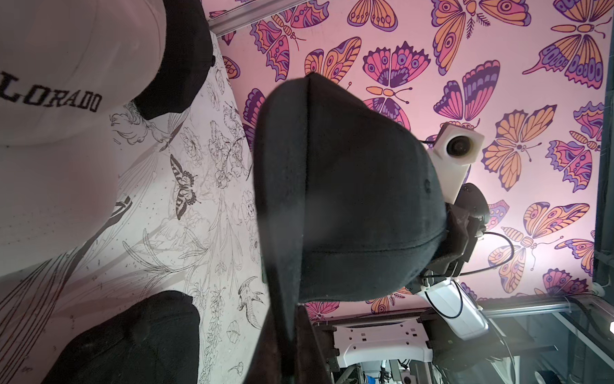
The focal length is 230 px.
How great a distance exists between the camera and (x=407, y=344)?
511 millimetres

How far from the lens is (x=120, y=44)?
136 mm

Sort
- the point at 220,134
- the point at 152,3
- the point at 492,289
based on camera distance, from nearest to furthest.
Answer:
the point at 152,3, the point at 220,134, the point at 492,289

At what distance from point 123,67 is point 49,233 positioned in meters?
0.123

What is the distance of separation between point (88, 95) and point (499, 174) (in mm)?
912

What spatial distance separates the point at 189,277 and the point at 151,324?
0.551 ft

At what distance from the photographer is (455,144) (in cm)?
25.8

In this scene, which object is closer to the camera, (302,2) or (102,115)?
(102,115)

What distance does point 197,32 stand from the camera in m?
0.298

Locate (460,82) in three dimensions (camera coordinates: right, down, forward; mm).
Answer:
(406, -274, 647)

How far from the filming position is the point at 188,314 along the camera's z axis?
0.668ft

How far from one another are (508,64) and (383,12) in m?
0.344

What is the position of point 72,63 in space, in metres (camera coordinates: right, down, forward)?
(-0.135, -0.069, 0.119)

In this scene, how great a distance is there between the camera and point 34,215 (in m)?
0.141

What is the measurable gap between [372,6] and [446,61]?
234 mm

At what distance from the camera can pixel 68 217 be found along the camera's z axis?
16.2 centimetres

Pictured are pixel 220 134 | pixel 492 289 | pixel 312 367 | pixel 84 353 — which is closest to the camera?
pixel 312 367

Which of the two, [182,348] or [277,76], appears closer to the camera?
[182,348]

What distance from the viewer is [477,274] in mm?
826

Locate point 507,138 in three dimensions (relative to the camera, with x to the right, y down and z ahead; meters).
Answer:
(0.553, -0.139, 0.688)

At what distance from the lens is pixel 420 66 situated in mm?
639

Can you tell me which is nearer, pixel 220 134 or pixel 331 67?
pixel 220 134

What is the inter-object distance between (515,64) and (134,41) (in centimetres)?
83.5
